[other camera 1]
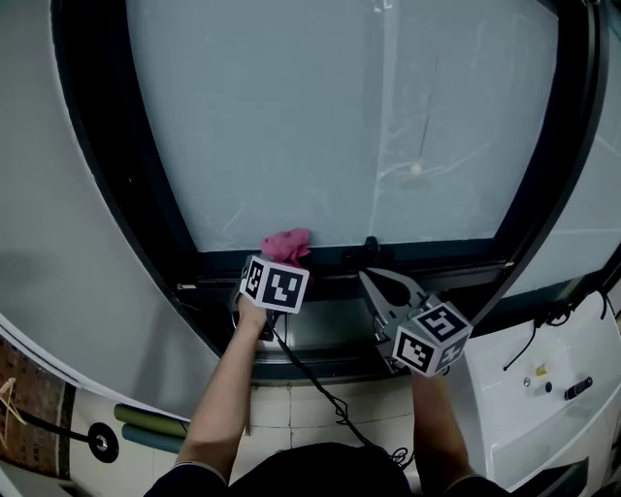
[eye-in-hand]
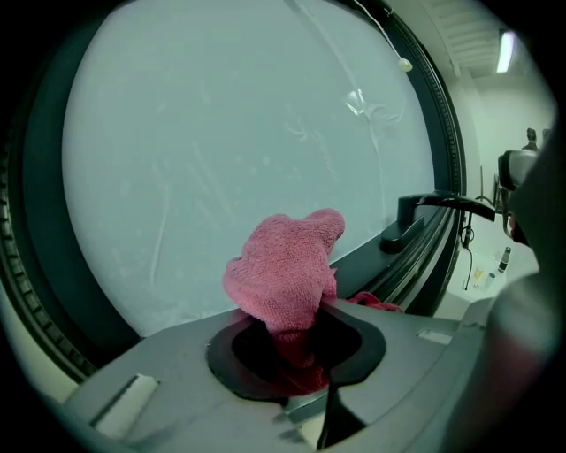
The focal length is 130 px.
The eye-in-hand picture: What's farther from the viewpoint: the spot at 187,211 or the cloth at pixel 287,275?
The farther one is the spot at 187,211.
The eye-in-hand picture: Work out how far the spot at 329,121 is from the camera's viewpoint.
The spot at 329,121 sits about 12.3 centimetres away.
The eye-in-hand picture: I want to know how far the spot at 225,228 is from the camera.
Estimated at 11.2 centimetres.
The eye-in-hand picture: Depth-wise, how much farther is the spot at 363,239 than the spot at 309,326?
Approximately 11.0 centimetres.
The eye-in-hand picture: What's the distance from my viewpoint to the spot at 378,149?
About 15.8 centimetres from the camera.
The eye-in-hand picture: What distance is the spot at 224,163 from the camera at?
About 10.0 centimetres.
